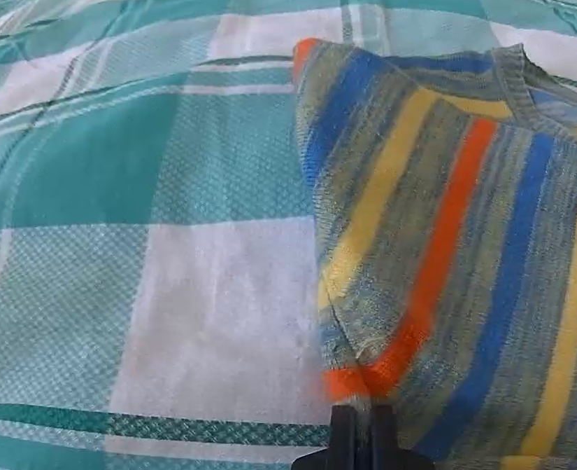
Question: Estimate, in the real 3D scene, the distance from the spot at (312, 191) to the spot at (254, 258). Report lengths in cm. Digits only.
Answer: 3.0

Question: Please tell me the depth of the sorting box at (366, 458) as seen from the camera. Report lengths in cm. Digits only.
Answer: not in view

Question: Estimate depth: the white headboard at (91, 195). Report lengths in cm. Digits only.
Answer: not visible

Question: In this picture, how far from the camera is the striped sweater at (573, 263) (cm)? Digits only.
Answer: 12.2

